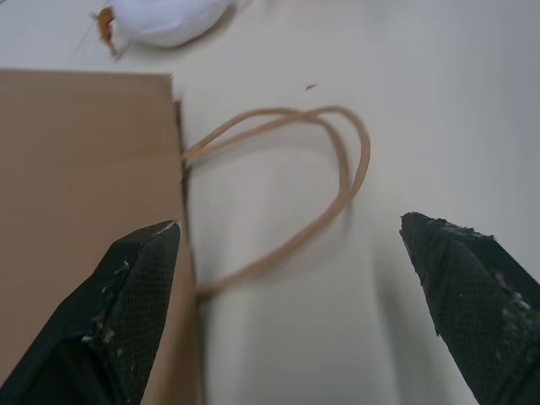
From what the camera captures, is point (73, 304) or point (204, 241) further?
point (204, 241)

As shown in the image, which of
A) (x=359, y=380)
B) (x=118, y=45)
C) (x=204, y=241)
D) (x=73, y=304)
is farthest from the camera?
(x=118, y=45)

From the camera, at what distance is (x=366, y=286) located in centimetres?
13.4

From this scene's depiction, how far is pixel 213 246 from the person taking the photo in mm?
164

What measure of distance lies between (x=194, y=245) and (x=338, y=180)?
0.078m

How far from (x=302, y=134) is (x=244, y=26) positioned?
0.122 metres

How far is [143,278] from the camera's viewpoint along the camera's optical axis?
73 mm

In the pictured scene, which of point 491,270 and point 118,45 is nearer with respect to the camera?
point 491,270

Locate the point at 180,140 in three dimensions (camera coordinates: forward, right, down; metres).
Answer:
(0.204, -0.055, -0.039)

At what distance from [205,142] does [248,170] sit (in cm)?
3.6

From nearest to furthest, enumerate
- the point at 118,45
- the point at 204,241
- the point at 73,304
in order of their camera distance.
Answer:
the point at 73,304, the point at 204,241, the point at 118,45

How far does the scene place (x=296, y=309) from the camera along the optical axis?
0.452 ft

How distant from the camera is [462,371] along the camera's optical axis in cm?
7.4

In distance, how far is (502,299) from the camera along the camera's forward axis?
0.200 feet

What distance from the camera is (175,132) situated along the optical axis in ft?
0.641

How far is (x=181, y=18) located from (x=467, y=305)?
245 mm

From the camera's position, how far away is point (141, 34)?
0.240 meters

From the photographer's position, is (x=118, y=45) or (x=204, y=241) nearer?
(x=204, y=241)

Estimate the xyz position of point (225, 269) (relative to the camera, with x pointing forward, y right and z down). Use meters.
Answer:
(0.155, -0.021, 0.031)

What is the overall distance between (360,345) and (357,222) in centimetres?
5.1

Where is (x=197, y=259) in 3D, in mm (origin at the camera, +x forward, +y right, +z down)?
(162, -36, 27)

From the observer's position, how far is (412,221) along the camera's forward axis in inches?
3.83

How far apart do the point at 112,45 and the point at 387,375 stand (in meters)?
0.302
